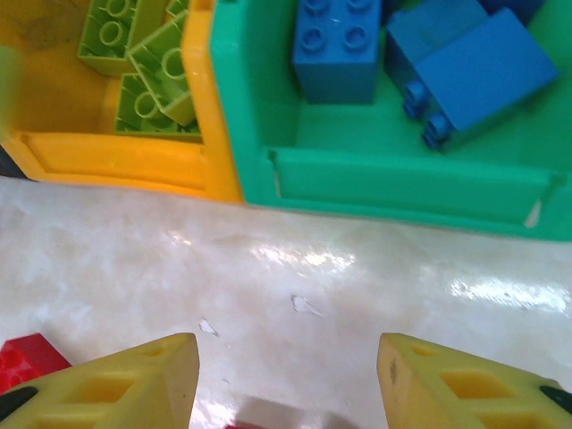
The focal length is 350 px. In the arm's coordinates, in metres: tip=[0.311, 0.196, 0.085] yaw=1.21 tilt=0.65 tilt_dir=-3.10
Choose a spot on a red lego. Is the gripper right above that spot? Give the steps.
Red lego: pixel (29, 357)
Spot straight below the gripper: (333, 314)
Error right in the image ≈ -0.161 m
Error up in the image ≈ -0.026 m
Image right, in the arm's axes = (cos(yaw), sin(yaw)) = (cos(1.21), sin(1.21)) = (0.353, 0.936)
Image up, in the arm's axes = (-sin(yaw), cos(yaw)) = (-0.936, 0.353)
Move = error right × image right + error up × image up = -0.161 × (0.353, 0.936) + (-0.026) × (-0.936, 0.353) = (-0.032, -0.160) m
Goal = tip + move = (0.311, 0.196) + (-0.032, -0.160) = (0.279, 0.036) m
Distance to move = √((-0.032)² + (-0.160)²) = 0.163 m
Lined up (within 0.02 m)? 0.163 ≥ 0.02, so no
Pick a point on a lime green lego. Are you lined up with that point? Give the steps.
Lime green lego: pixel (118, 24)
Spot straight below the gripper: (333, 314)
Error right in the image ≈ -0.105 m
Error up in the image ≈ 0.150 m
Image right, in the arm's axes = (cos(yaw), sin(yaw)) = (cos(1.21), sin(1.21)) = (0.353, 0.936)
Image up, in the arm's axes = (-sin(yaw), cos(yaw)) = (-0.936, 0.353)
Move = error right × image right + error up × image up = -0.105 × (0.353, 0.936) + 0.150 × (-0.936, 0.353) = (-0.177, -0.045) m
Goal = tip + move = (0.311, 0.196) + (-0.177, -0.045) = (0.134, 0.151) m
Distance to move = √((-0.177)² + (-0.045)²) = 0.183 m
Lined up (within 0.02 m)? 0.183 ≥ 0.02, so no
